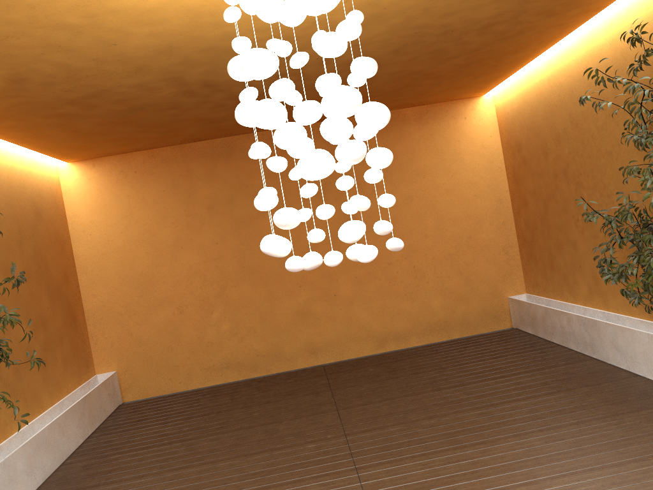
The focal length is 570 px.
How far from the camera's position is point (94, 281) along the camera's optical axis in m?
6.90

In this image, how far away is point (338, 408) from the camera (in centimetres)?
522

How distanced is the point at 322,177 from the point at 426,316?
5.29 meters

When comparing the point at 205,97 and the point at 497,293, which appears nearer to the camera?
the point at 205,97

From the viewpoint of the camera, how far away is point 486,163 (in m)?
7.26

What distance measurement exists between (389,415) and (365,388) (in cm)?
94

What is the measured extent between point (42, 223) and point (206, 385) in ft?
8.79

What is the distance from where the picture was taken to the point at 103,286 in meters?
6.91

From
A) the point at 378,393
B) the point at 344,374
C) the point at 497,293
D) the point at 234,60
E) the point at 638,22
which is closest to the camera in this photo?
the point at 234,60

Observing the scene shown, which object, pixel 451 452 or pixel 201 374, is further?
pixel 201 374

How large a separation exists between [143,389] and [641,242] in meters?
5.65

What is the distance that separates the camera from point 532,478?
3.29 meters

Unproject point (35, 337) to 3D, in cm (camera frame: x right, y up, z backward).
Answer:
(-283, -90, -550)

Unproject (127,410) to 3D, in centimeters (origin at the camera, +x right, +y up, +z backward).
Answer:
(-228, -190, -648)

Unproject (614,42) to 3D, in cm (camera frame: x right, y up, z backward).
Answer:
(237, 167, -466)

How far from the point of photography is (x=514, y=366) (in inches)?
219

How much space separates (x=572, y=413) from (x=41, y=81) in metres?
4.47

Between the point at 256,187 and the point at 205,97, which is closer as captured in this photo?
the point at 205,97

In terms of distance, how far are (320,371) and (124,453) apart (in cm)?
247

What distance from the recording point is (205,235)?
6993 mm

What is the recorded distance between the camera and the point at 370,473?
3731 millimetres

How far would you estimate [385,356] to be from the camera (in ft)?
22.5

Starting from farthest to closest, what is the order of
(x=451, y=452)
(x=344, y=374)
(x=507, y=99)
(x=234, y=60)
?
(x=507, y=99), (x=344, y=374), (x=451, y=452), (x=234, y=60)
